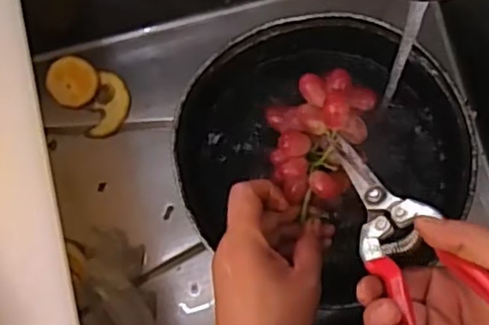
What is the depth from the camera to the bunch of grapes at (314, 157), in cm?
44.3
